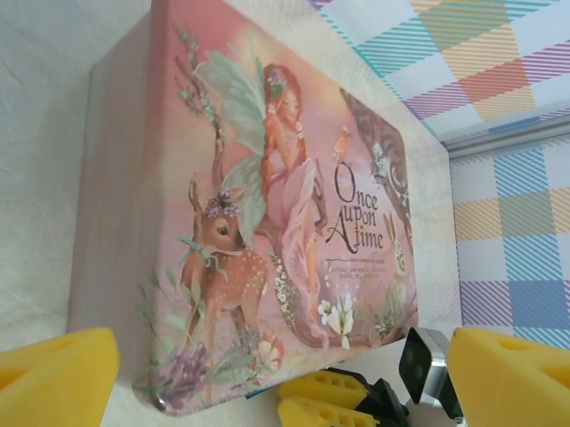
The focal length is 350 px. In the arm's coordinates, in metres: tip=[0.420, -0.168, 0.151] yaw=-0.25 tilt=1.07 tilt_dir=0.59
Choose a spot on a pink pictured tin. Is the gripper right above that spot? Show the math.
Pink pictured tin: at (267, 177)
Going straight down, the gripper lands at: (173, 337)
Gap right in the image ~ 0.045 m
Gap up in the image ~ 0.072 m
Image right, in the arm's axes = (cos(yaw), sin(yaw)) = (cos(-0.25), sin(-0.25)) = (0.969, -0.247)
Image up, in the arm's axes = (-sin(yaw), cos(yaw)) = (0.247, 0.969)
Move = gap right * image right + gap up * image up = 0.045 * (0.969, -0.247) + 0.072 * (0.247, 0.969) = (0.061, 0.059) m
Goal = tip + move = (0.420, -0.168) + (0.061, 0.059) = (0.481, -0.109) m
Length of the move = sqrt(0.061**2 + 0.059**2) = 0.085 m
Lined up (within 0.02 m)? 0.085 >= 0.02, so no
